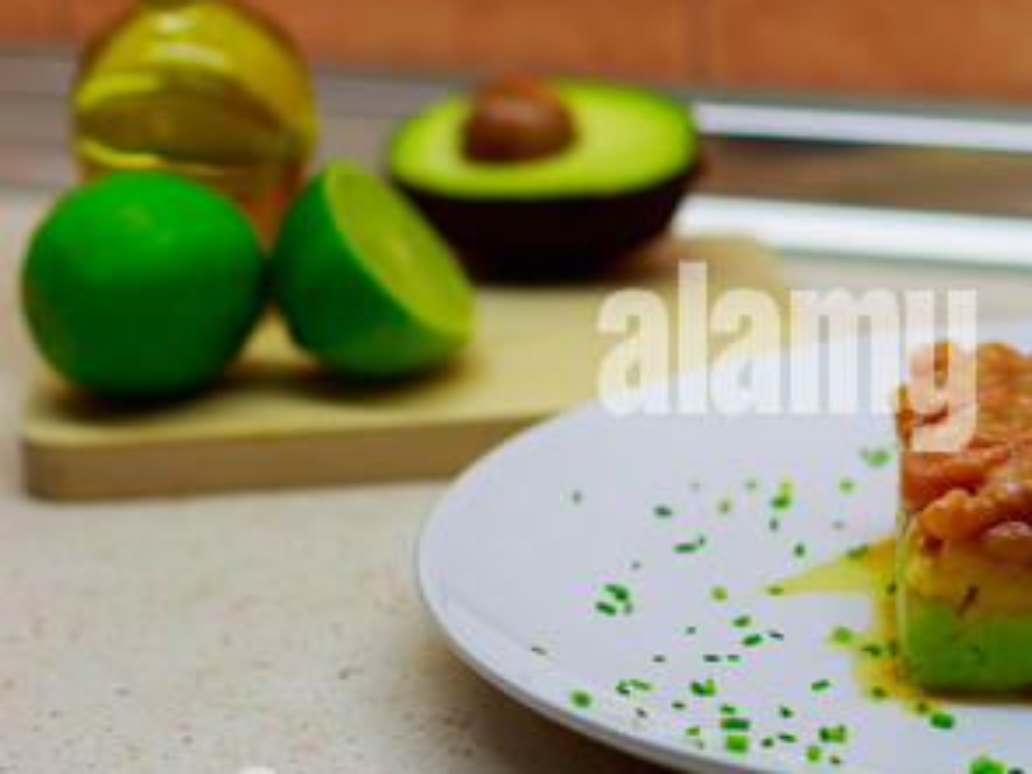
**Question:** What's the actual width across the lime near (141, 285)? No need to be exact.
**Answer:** 56 mm

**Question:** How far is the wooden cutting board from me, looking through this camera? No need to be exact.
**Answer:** 820 mm

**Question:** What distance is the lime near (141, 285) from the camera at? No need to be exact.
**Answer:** 802 mm

